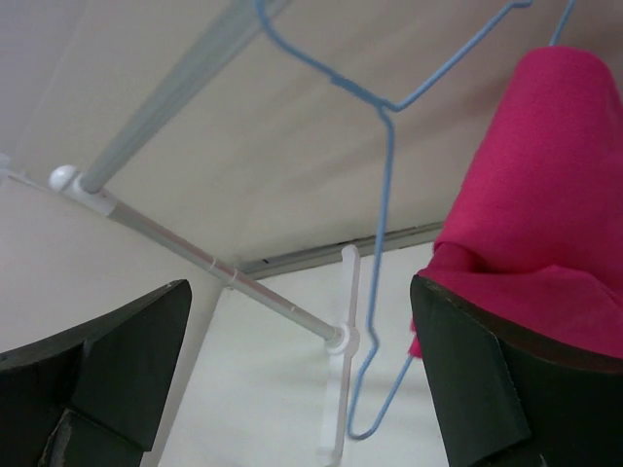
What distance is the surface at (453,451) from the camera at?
10.7 cm
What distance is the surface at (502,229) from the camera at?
26.5 cm
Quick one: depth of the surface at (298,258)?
89.5 cm
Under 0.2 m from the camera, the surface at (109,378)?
yes
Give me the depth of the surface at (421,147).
52.2 cm
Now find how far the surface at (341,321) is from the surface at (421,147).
31.4 cm
